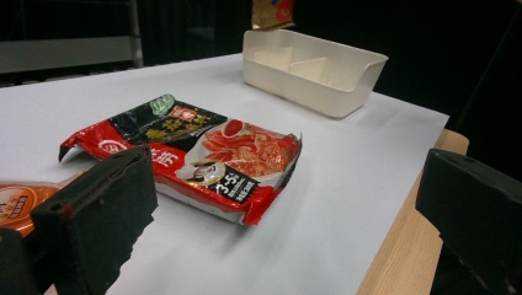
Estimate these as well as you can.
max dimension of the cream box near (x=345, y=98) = 24.1 cm
